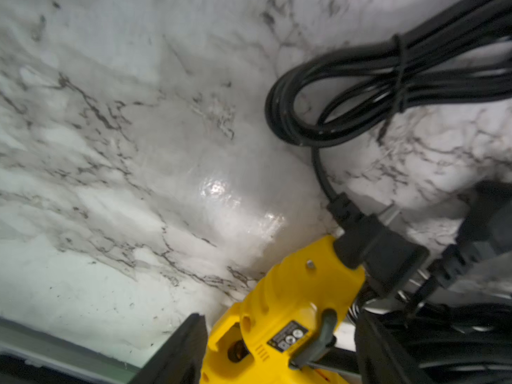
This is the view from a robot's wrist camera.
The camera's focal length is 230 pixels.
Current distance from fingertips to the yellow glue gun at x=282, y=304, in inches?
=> 0.3 in
